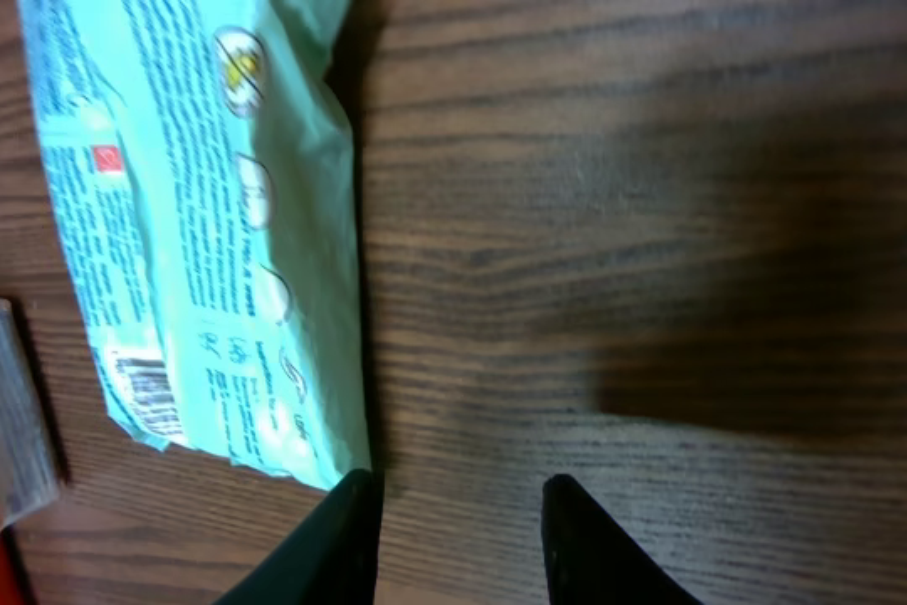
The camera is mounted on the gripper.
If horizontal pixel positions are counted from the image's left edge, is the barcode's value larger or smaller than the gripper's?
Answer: Smaller.
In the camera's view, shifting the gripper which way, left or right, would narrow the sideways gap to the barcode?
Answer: Left.
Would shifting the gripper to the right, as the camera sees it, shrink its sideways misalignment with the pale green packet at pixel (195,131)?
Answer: No.
